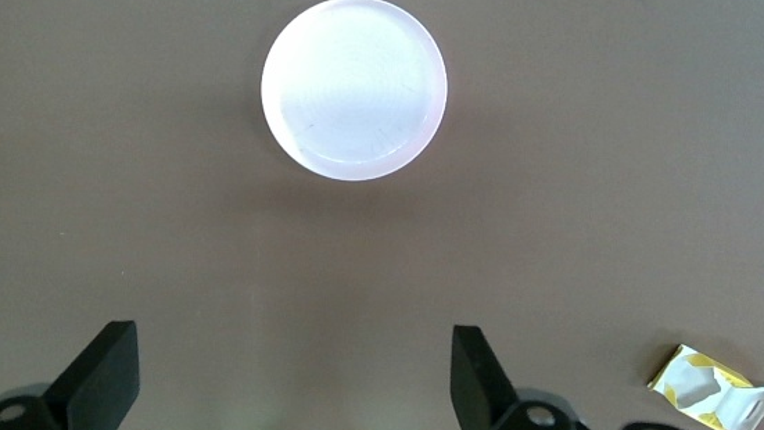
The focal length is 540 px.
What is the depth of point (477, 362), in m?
0.12
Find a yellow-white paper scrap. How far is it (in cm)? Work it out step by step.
Location: (706, 387)
Edges: (698, 421), (724, 366)
Apparent size = sqrt((724 - 698)^2 + (421 - 366)^2) = 61 px
Actual size: about 7.4 cm
Depth = focal length * actual size / apparent size = 540 * 7.4 / 61 = 65.5 cm
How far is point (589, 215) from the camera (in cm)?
58.8
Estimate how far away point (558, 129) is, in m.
0.56
